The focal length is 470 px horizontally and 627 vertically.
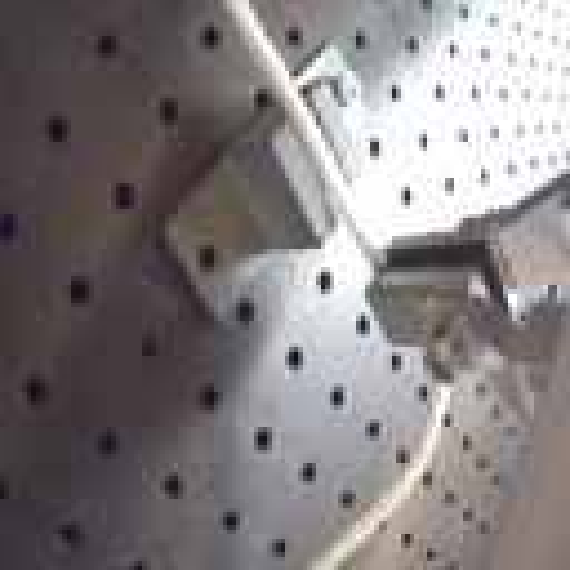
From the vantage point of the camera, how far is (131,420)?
0.134m

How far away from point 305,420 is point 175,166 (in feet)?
0.276

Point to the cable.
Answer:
(318, 144)

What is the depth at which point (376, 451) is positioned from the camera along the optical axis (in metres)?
0.198

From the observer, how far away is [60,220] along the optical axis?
0.394ft

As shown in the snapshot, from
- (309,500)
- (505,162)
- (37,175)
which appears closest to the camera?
(37,175)

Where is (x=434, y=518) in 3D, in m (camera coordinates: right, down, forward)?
(0.076, 0.091, 0.227)

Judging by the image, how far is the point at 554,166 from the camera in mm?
307

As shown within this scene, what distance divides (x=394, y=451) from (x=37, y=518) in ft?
0.490

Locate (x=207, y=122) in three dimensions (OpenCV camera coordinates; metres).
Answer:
(-0.026, -0.040, 0.146)

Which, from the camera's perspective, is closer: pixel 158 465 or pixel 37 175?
pixel 37 175

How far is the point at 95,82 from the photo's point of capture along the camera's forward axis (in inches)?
4.88

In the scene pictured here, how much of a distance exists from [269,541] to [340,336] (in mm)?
66

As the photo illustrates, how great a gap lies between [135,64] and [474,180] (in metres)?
0.182

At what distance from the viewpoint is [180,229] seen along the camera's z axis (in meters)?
0.138

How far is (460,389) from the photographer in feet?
0.773

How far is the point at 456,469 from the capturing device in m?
0.237

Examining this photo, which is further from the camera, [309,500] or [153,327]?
[309,500]
